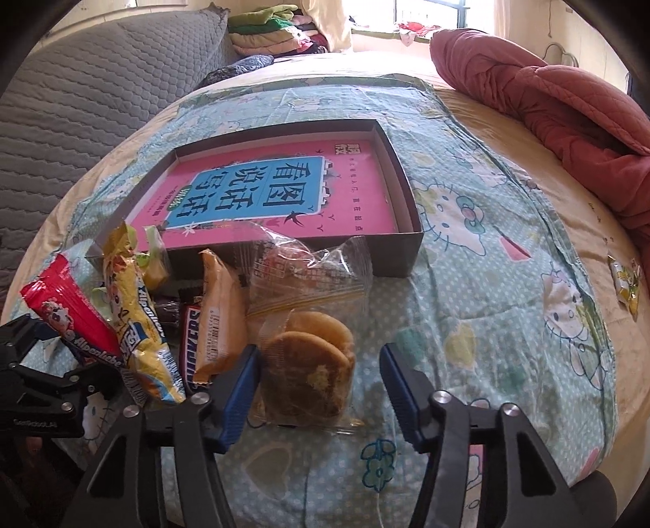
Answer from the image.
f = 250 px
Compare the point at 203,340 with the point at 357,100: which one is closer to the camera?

the point at 203,340

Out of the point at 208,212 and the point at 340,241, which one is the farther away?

the point at 208,212

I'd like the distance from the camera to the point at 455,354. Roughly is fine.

approx. 0.12 meters

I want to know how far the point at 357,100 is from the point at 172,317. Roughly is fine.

approx. 0.50 meters

